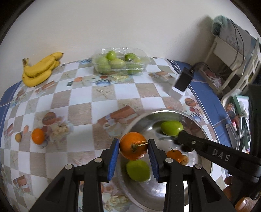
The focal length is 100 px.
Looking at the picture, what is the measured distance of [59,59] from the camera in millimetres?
308

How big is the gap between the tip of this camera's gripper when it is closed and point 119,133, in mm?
90

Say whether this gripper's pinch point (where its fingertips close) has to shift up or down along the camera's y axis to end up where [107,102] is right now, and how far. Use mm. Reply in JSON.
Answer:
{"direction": "up", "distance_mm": 66}

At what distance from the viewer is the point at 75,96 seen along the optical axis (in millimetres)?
247

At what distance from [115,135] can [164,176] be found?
0.528 ft

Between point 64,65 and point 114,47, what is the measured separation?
0.239m

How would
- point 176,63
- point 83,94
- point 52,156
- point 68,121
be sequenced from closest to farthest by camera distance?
1. point 52,156
2. point 68,121
3. point 83,94
4. point 176,63

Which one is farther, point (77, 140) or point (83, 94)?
point (83, 94)

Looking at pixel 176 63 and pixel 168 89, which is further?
pixel 176 63

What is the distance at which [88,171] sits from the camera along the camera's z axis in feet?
0.200

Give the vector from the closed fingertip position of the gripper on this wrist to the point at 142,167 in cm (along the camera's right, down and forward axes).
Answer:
(1.8, 5.6, 2.5)

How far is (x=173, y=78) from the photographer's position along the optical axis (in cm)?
35.7

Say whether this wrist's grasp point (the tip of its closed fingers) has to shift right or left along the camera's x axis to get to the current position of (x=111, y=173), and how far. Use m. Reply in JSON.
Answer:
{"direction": "left", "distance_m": 0.017}

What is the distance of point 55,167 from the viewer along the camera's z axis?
0.149 metres

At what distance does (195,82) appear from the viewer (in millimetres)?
384

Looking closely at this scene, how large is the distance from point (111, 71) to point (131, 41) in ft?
0.630

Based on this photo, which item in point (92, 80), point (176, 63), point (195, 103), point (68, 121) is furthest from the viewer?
point (176, 63)

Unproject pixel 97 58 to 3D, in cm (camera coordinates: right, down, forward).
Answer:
(-11.8, -19.1, 28.7)

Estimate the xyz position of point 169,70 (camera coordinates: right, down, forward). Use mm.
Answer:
(164, -194, 388)

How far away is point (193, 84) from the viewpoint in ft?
1.213

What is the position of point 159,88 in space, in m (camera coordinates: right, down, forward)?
(0.088, -0.089, 0.314)

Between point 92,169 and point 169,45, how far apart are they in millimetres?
546

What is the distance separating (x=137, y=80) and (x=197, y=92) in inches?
9.97

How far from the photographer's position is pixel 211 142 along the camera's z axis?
73mm

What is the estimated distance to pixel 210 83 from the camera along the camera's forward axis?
42.2 centimetres

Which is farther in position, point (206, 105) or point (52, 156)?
point (206, 105)

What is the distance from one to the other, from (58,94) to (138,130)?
26.0 centimetres
